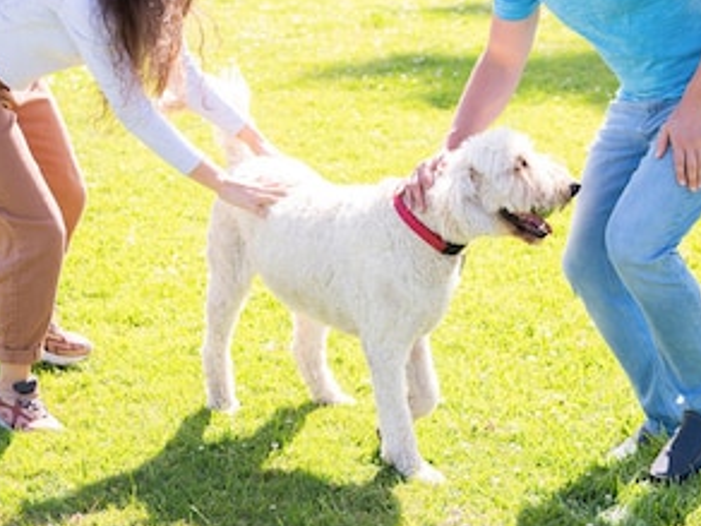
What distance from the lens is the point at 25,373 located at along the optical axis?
17.4ft

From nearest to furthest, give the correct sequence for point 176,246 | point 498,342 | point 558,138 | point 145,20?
point 145,20 < point 498,342 < point 176,246 < point 558,138

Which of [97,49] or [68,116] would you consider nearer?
[97,49]

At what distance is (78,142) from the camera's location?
28.5 ft

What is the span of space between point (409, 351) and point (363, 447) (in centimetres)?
48

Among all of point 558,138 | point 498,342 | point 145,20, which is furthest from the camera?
point 558,138

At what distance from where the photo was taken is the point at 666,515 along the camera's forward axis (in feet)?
14.1

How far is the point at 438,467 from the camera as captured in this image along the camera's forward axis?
485cm

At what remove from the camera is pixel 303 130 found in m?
8.69

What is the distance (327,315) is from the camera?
487 centimetres

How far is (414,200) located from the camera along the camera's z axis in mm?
4485

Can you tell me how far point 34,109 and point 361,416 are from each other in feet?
6.17

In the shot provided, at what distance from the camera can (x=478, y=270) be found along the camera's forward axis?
6545mm

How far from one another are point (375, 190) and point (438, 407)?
106cm

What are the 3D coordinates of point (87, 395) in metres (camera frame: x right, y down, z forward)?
(-1.12, 0.56, 5.56)

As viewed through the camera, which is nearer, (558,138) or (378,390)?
(378,390)

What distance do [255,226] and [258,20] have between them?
22.9ft

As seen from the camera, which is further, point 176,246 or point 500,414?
point 176,246

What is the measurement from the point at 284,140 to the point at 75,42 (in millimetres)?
3954

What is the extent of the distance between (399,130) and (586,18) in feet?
14.2

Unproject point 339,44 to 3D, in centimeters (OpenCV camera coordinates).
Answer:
(-9, -186, 1077)

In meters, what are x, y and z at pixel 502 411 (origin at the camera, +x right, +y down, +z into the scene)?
(0.63, 0.62, 5.19)

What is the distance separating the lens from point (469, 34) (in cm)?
1087
